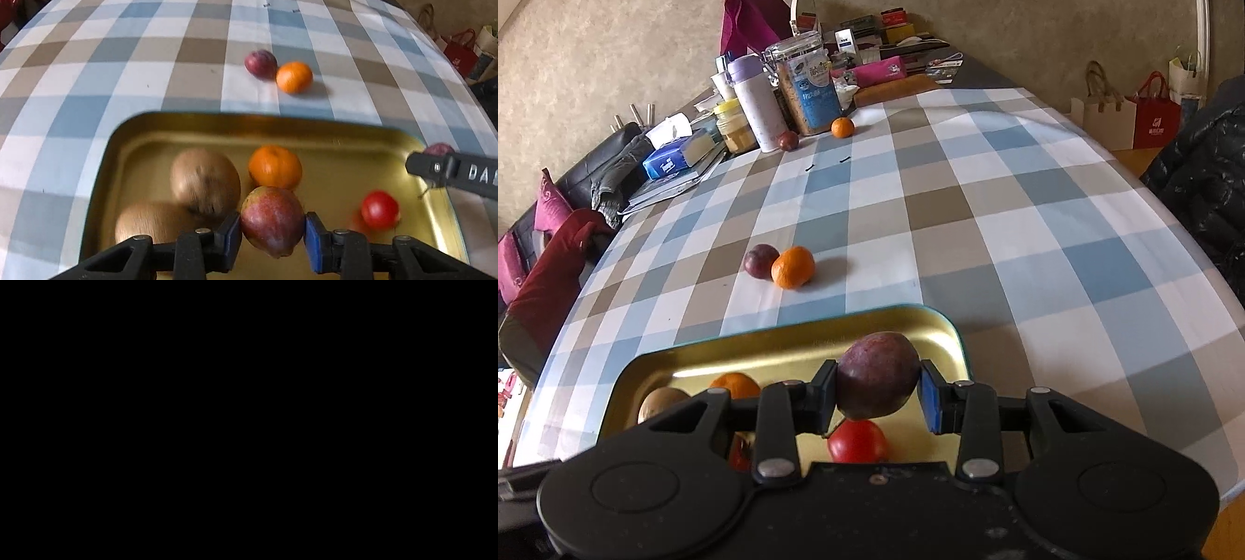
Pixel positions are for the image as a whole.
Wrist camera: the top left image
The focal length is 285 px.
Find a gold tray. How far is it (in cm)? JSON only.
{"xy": [440, 209], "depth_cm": 24.0}
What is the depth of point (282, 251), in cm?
13.3
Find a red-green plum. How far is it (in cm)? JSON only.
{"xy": [272, 220], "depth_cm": 13.4}
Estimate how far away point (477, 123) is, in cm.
38.8
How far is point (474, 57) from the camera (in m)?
1.829
